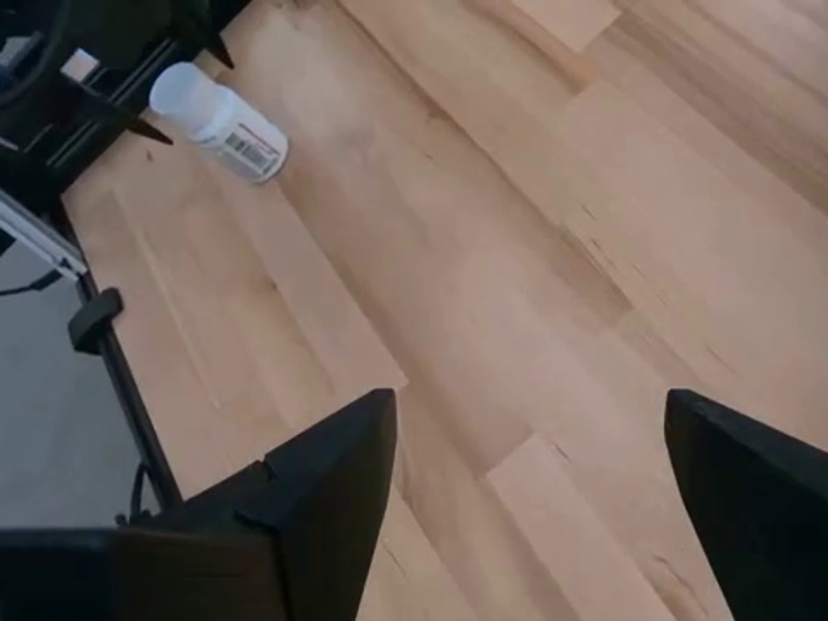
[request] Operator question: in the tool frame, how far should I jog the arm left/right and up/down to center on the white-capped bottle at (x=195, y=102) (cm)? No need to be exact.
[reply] left 21 centimetres, then up 6 centimetres
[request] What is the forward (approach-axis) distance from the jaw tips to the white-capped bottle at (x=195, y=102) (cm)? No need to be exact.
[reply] approx. 31 centimetres
